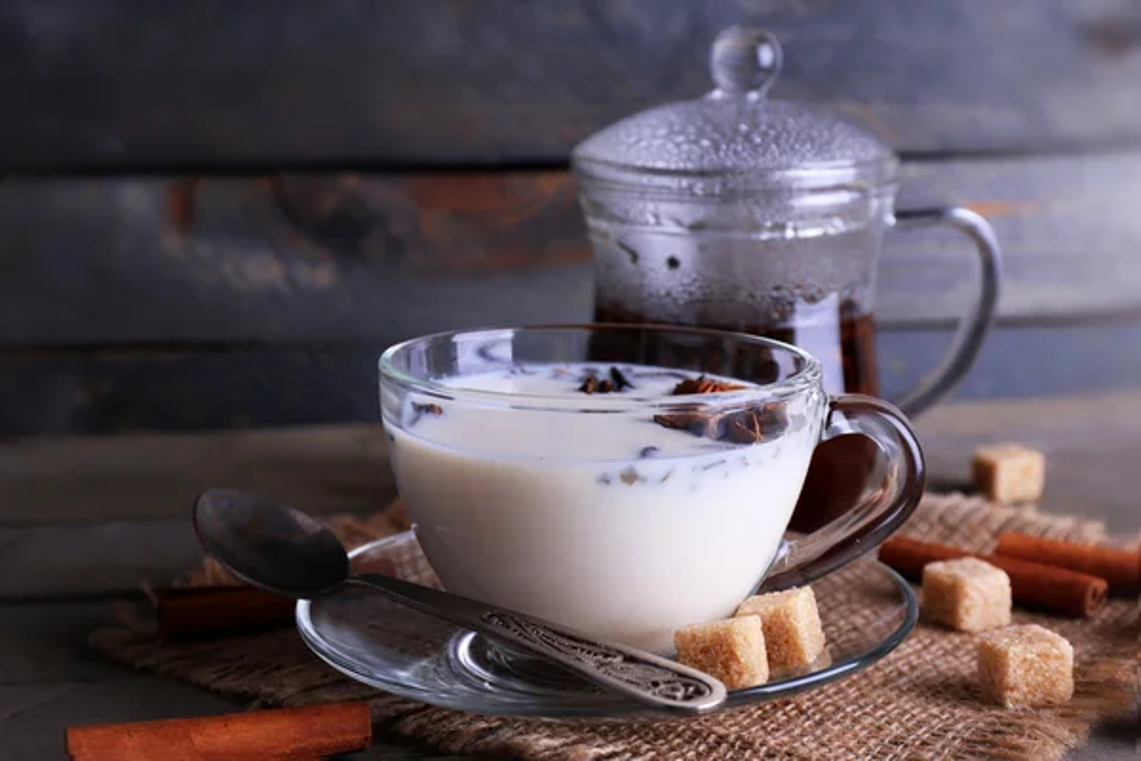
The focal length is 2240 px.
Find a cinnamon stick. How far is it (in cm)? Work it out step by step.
Position in the image: (1018, 571)
Edge pixels: (881, 546), (1103, 600)
Size in the image = sqrt((1103 - 881)^2 + (600 - 546)^2) = 228 px
Actual size ≈ 5.9 cm
Distance = focal length * actual size / size in the image = 2240 * 5.9 / 228 = 58.0 cm
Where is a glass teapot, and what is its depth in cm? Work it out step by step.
Position in the image: (759, 221)
Edge pixels: (588, 137), (984, 331)
Size in the image = sqrt((984 - 588)^2 + (331 - 137)^2) = 441 px
Actual size ≈ 12.3 cm
Distance = focal length * actual size / size in the image = 2240 * 12.3 / 441 = 62.5 cm
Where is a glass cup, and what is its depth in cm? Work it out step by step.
Position in the image: (628, 470)
Edge pixels: (392, 455), (921, 493)
Size in the image = sqrt((921 - 392)^2 + (493 - 455)^2) = 530 px
Actual size ≈ 12.0 cm
Distance = focal length * actual size / size in the image = 2240 * 12.0 / 530 = 50.7 cm
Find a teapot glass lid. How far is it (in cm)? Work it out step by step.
Position in the image: (736, 134)
Edge pixels: (573, 153), (881, 141)
Size in the image = sqrt((881 - 573)^2 + (153 - 141)^2) = 308 px
Actual size ≈ 8.6 cm
Distance = focal length * actual size / size in the image = 2240 * 8.6 / 308 = 62.5 cm
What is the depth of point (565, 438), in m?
0.492
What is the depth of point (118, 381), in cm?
82.5
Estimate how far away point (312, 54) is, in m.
0.800
